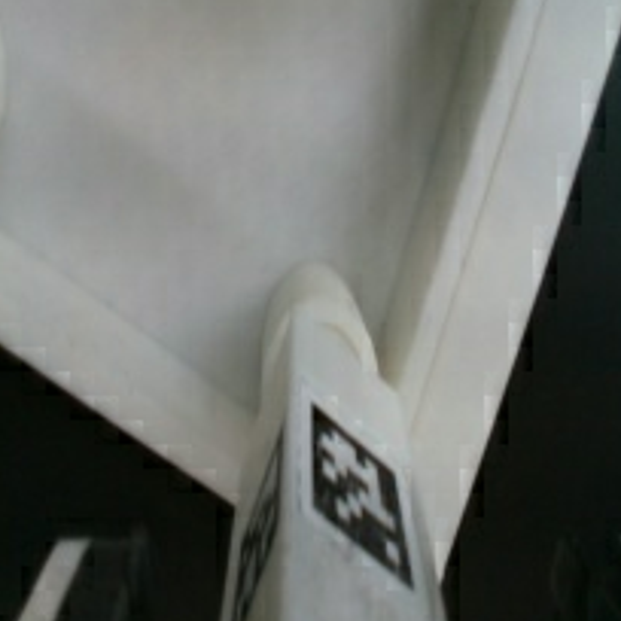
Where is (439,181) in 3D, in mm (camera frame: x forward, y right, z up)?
(144, 39, 22)

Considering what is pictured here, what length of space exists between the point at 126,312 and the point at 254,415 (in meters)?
0.044

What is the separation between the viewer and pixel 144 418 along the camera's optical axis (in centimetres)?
13.1

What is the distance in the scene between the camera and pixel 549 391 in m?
0.169

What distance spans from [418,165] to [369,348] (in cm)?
4.2

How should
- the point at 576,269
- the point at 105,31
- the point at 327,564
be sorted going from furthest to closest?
1. the point at 576,269
2. the point at 105,31
3. the point at 327,564

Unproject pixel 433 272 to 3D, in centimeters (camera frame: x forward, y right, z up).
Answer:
(13.3, 3.4, 0.6)

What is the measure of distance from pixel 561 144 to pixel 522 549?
90 mm

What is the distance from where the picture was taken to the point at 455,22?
149mm

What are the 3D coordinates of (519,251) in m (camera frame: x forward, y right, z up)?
(0.132, 0.058, 0.009)

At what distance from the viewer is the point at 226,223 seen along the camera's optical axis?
15.2 cm

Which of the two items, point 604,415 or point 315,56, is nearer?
point 315,56

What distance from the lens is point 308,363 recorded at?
10.4cm

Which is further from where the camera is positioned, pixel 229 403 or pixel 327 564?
pixel 229 403

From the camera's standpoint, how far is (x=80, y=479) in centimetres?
16.0

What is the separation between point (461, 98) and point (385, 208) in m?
0.029

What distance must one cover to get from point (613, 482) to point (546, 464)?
2.8 centimetres

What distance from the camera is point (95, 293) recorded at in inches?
5.93

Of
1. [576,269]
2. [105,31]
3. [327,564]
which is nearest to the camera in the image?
[327,564]

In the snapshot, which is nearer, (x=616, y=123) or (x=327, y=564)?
(x=327, y=564)

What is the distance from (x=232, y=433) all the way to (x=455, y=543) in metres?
0.086

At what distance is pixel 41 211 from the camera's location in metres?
0.146

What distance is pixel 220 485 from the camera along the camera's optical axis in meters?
0.135
